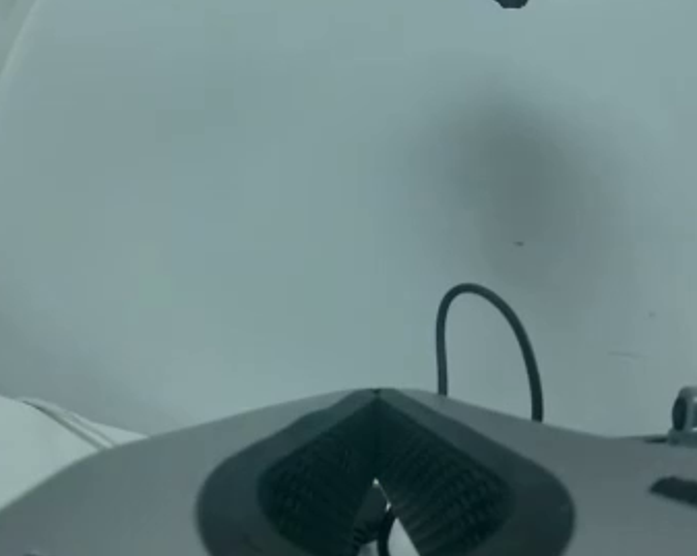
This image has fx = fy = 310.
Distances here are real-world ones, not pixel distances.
need distance point (394, 350) to point (274, 172) 18.8 centimeters
need distance point (416, 48) to point (460, 29) 4.6 centimeters
need distance point (468, 102) to point (573, 368) 27.5 centimeters
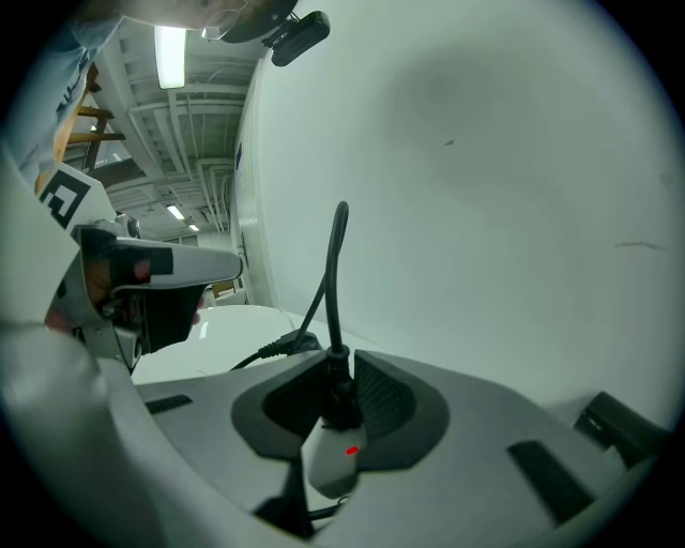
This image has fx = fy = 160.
need distance point (451, 154) to point (351, 168) 13.0 centimeters
need distance point (307, 293) to point (259, 186) 47.9 centimeters
need distance point (377, 274) to point (277, 127) 48.7 centimeters
